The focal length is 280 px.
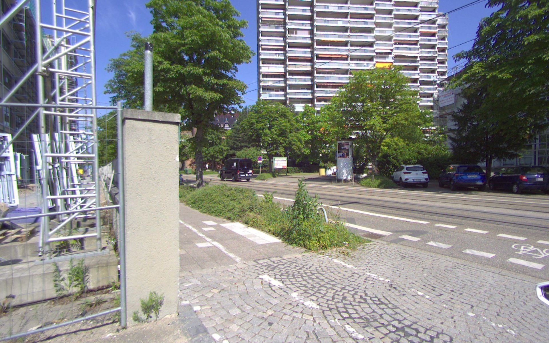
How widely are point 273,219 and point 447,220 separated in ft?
16.0

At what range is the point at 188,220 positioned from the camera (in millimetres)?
8027

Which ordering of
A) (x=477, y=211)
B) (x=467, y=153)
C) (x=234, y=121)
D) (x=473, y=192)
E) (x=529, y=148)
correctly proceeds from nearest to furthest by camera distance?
(x=477, y=211), (x=473, y=192), (x=467, y=153), (x=529, y=148), (x=234, y=121)

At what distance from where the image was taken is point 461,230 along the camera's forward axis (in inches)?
271

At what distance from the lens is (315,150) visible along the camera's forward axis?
50407 millimetres

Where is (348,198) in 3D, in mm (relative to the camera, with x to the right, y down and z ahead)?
(3339, 1091, 13021)

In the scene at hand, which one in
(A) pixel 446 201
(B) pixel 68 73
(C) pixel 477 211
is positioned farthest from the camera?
(A) pixel 446 201

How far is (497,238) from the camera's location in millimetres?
6085

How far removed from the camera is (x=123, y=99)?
78.9 feet

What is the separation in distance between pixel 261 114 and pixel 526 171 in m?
30.0

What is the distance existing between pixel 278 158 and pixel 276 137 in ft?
75.7

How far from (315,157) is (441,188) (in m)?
32.7

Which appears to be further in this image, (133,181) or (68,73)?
(68,73)

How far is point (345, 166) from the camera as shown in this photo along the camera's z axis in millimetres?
27279

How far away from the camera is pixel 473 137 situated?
2096cm

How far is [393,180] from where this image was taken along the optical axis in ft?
68.7

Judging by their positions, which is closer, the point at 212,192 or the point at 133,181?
the point at 133,181

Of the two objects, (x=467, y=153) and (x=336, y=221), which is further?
(x=467, y=153)

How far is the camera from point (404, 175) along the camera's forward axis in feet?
65.6

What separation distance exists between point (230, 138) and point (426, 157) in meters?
45.3

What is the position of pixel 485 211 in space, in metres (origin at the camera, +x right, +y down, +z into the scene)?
(6.74, 1.17, 9.10)

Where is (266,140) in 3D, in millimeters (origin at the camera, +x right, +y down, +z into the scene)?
(-1359, -4238, 37137)

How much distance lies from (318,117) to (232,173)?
2141 centimetres
